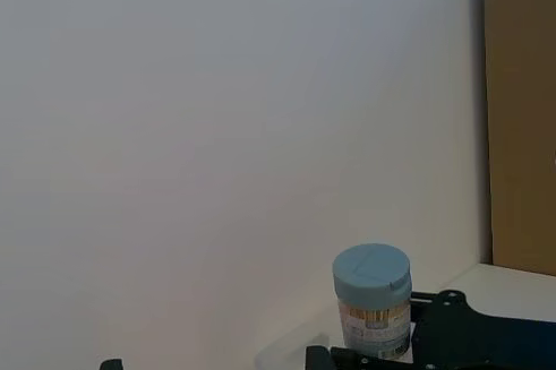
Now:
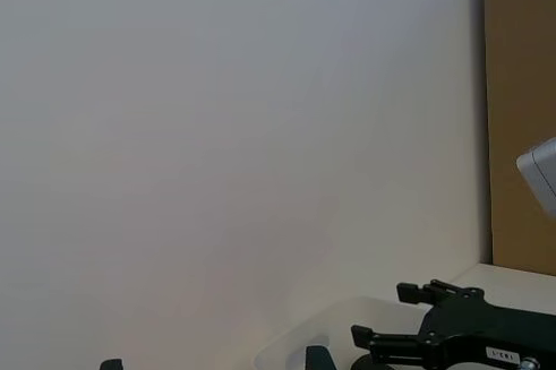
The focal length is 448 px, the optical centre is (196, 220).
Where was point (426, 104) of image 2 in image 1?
[426, 104]
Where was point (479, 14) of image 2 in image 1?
[479, 14]
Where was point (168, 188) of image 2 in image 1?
[168, 188]
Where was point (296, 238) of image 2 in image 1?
[296, 238]
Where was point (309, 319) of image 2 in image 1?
[309, 319]
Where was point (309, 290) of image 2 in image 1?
[309, 290]
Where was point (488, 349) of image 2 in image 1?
moved
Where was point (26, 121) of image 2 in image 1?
[26, 121]
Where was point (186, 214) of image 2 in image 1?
[186, 214]
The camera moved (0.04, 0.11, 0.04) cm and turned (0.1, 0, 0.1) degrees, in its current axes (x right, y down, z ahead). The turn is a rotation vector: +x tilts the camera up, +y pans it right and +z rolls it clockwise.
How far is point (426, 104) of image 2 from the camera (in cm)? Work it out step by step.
Match in image 1: (426, 104)
Lens distortion: small
With the camera's turn undone = (426, 104) rotated by (-0.1, 0, -0.1) degrees = (426, 104)
Parallax in x = 426 - 426 = 0 px, too small to triangulate
Depth by eye ≈ 69.9 cm
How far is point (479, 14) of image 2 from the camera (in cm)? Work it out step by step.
Match in image 1: (479, 14)
Lens distortion: small
With the camera's turn undone = (479, 14) rotated by (-0.1, 0, -0.1) degrees = (478, 14)
Parallax in x = 478 - 479 = -1 px, too small to triangulate
Depth by eye ≈ 75.0 cm
